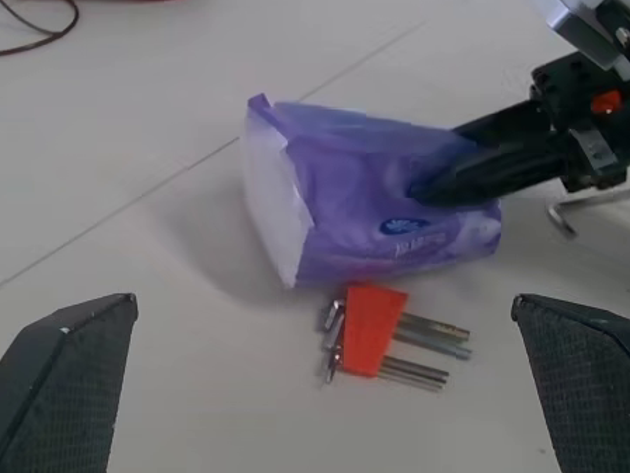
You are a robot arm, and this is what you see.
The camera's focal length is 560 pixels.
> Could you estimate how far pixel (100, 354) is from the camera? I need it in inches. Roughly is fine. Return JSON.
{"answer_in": 3}
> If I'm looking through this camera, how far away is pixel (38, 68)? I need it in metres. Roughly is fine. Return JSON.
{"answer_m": 0.44}
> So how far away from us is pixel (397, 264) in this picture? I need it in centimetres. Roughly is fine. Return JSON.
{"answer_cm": 27}
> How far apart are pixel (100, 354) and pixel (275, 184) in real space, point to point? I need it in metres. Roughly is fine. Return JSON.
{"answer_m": 0.19}
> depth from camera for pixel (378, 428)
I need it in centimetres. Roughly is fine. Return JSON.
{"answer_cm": 23}
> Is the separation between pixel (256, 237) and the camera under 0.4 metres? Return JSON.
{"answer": true}
